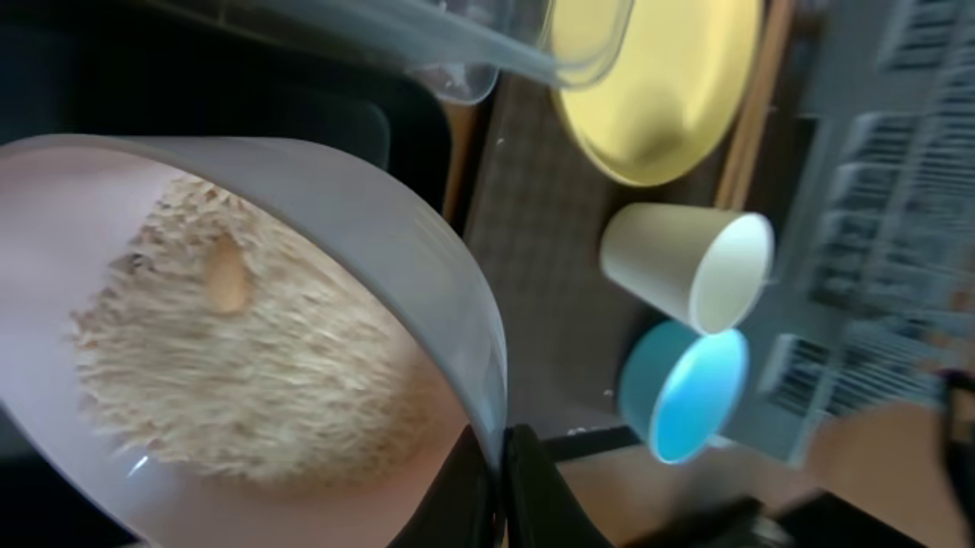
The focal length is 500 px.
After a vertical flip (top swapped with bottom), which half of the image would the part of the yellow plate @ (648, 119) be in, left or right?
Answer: Right
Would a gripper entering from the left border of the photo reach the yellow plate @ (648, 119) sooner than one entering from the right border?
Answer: No
